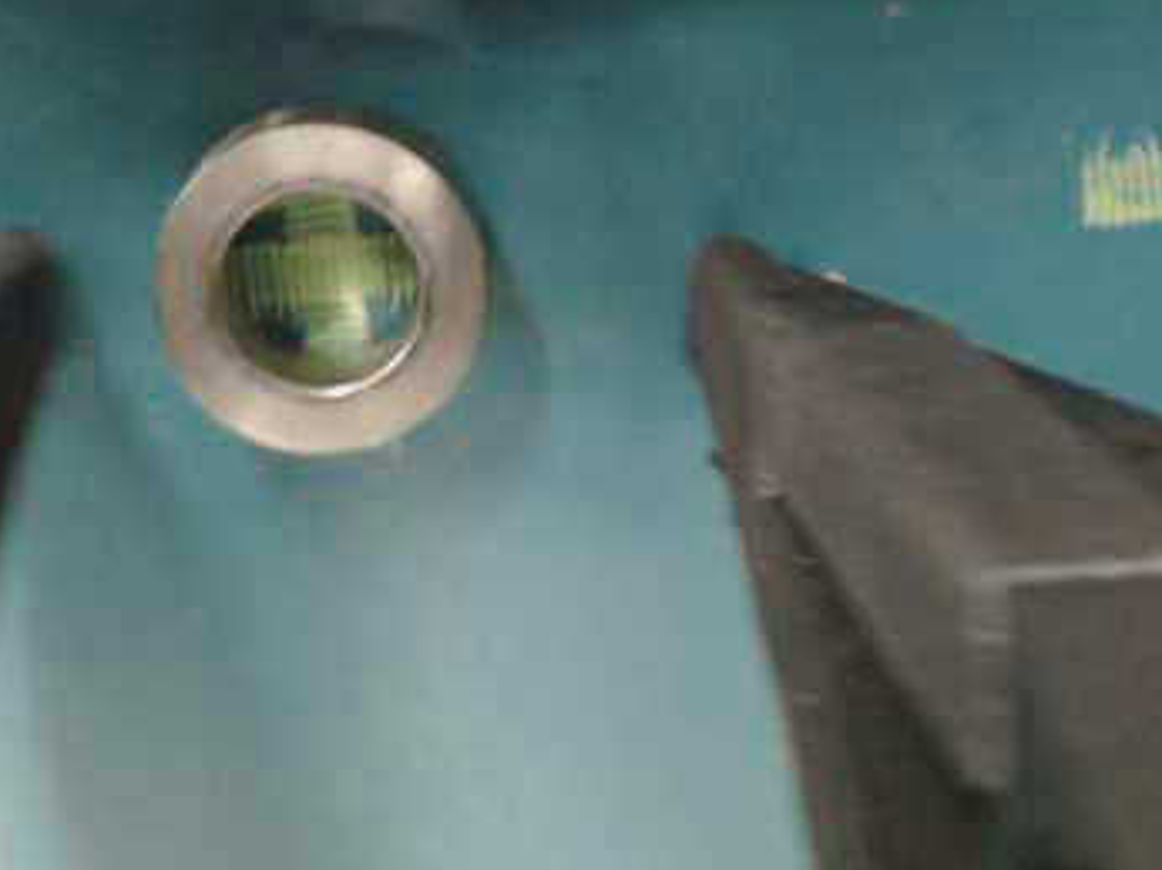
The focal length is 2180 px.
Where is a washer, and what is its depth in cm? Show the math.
Pixel: (320, 283)
Edge pixels: (322, 112), (322, 455)
Size in the image = 455 − 112 = 343 px
Actual size ≈ 2.6 cm
Depth = focal length × actual size / size in the image = 2180 × 2.6 / 343 = 16.5 cm
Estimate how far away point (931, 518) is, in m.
0.108
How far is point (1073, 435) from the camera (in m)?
0.107
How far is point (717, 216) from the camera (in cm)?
16.7
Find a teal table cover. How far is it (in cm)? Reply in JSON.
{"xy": [455, 784], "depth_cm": 17.7}
